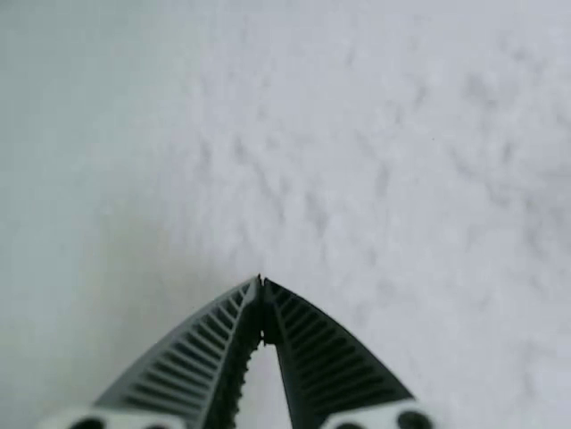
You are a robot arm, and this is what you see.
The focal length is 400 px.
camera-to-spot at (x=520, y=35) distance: 172 millimeters
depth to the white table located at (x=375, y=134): 178 millimeters
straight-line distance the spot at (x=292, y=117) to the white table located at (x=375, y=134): 39 millimeters
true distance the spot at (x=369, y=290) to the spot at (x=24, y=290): 165 millimeters
